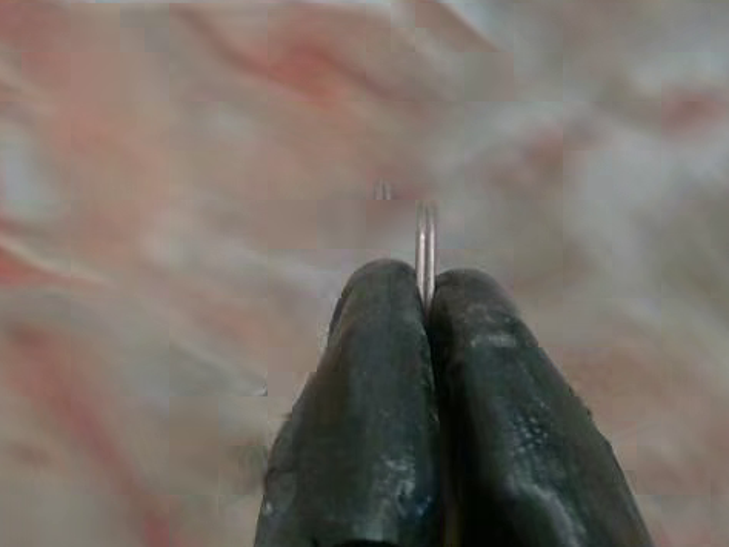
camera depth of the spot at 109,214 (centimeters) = 20.7
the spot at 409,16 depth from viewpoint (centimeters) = 20.0
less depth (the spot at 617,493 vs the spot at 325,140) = spot at 617,493
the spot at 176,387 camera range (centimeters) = 25.3
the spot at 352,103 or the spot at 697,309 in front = spot at 352,103
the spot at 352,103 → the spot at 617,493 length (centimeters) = 17.3
